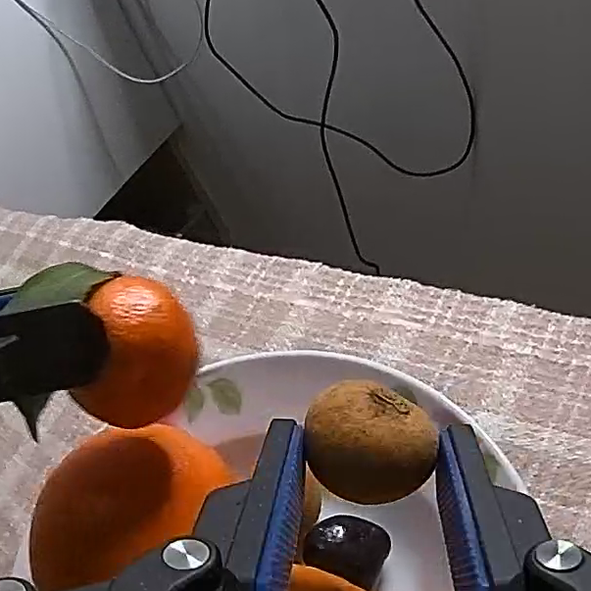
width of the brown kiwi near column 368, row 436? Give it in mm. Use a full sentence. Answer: The estimated width of the brown kiwi near column 368, row 436 is 26 mm.
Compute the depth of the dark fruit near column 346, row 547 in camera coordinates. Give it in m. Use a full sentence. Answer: In camera coordinates, the dark fruit near column 346, row 547 has a depth of 0.165 m.
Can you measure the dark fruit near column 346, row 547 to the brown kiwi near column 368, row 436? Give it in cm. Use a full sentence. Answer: Measured point to point, the dark fruit near column 346, row 547 and the brown kiwi near column 368, row 436 are 7.1 cm apart.
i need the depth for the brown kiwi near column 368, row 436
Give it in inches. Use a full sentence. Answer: The distance from the camera to the brown kiwi near column 368, row 436 is 4.4 in.
